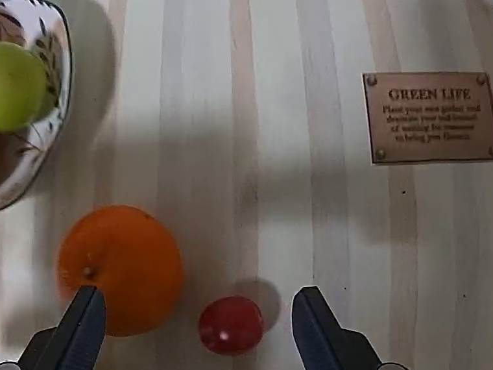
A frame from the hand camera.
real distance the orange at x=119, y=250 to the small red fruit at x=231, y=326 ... 2.4 inches
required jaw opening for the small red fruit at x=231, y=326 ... 1.2 inches
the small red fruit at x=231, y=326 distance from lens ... 6.8 inches
